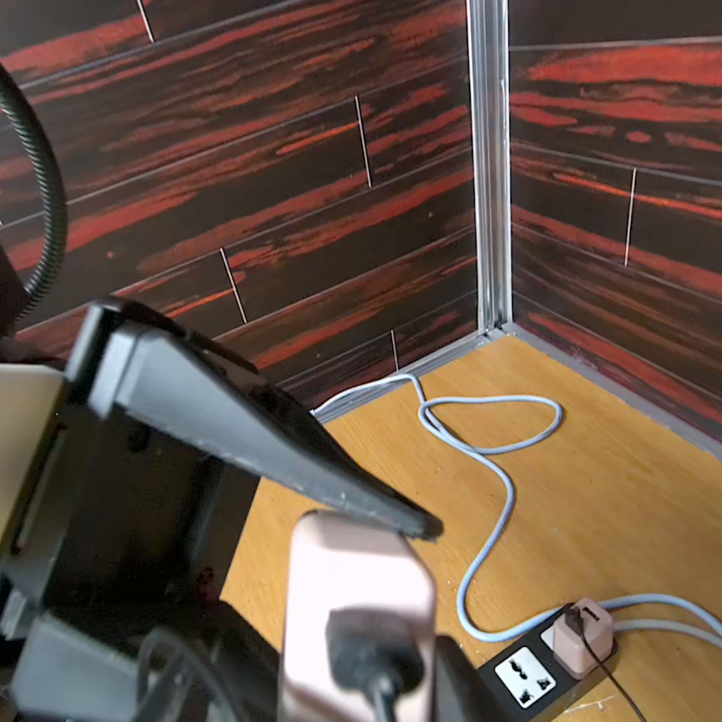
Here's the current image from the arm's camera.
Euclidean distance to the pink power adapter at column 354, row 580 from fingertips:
2 cm
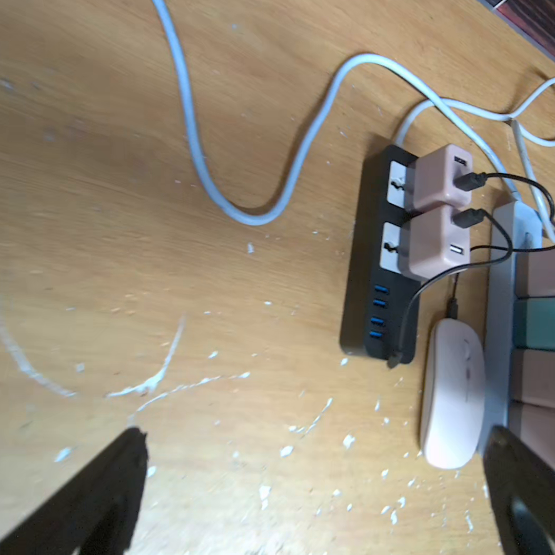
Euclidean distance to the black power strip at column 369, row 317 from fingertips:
16 cm
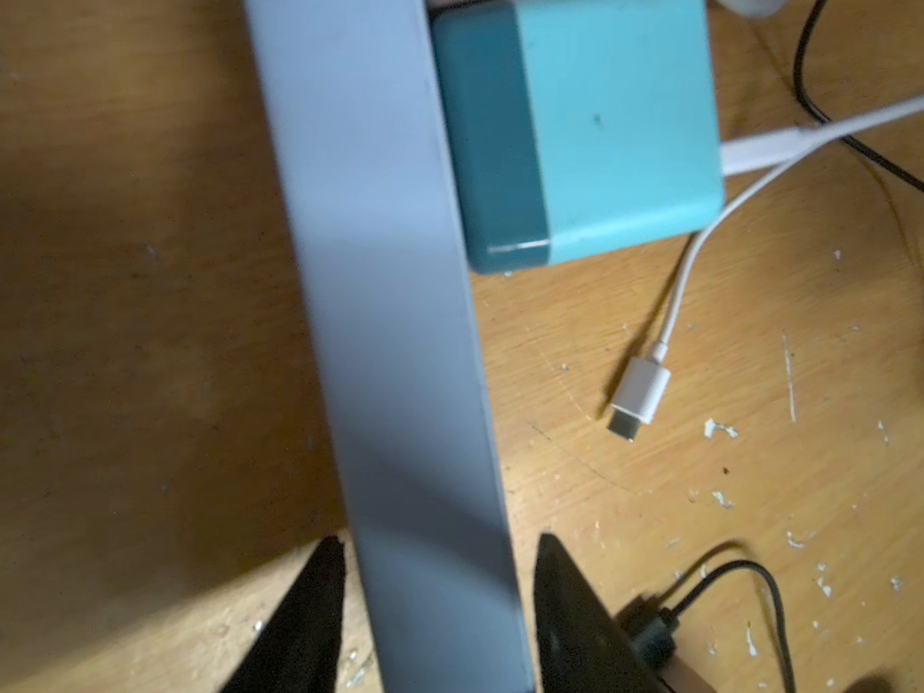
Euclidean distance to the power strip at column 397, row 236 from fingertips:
7 cm
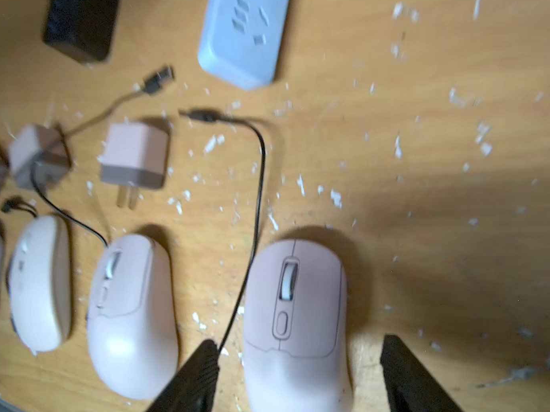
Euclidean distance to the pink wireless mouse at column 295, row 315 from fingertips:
4 cm
